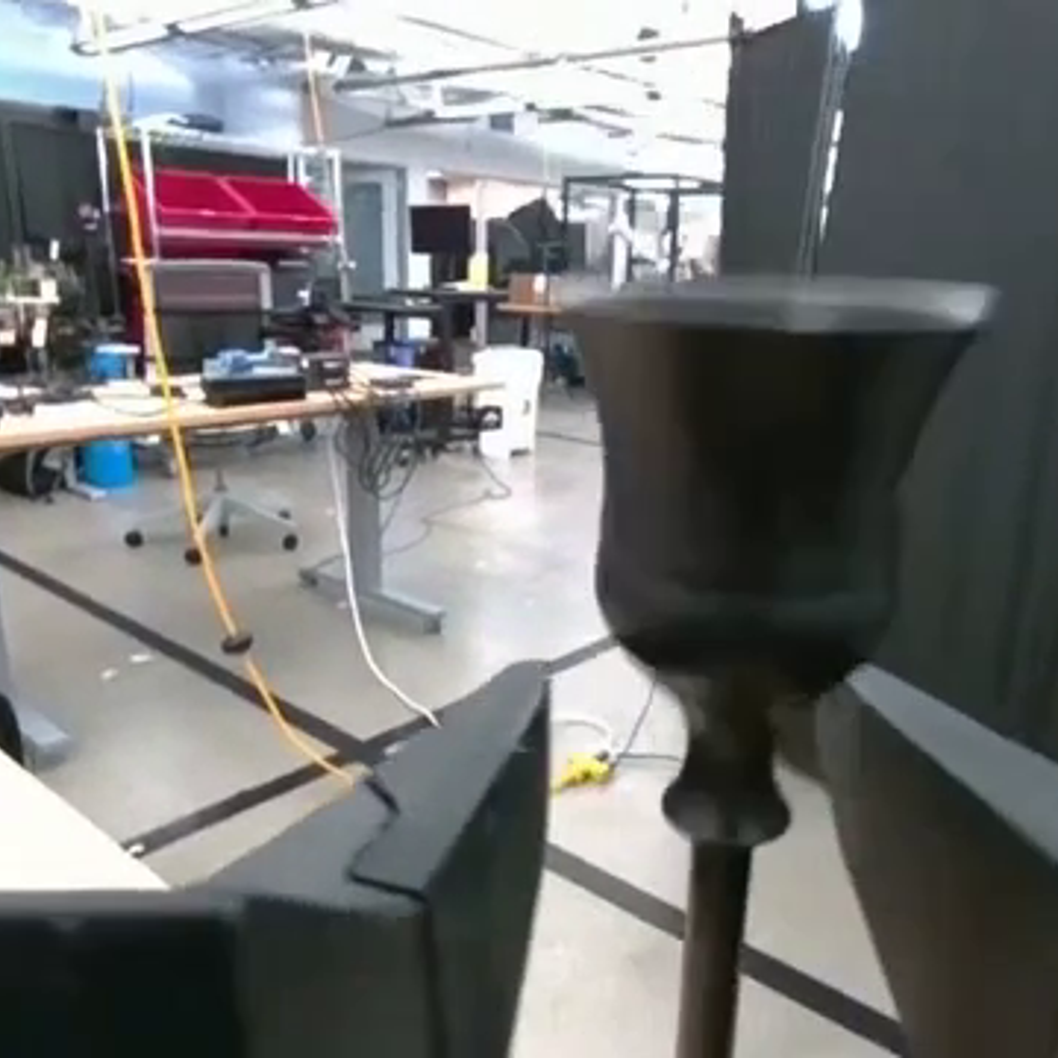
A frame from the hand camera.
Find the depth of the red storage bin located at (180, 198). 4.546 meters
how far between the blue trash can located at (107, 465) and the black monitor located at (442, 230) 2.244 meters
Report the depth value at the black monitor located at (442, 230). 5.481 meters
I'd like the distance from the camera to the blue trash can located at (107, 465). 4.611 meters
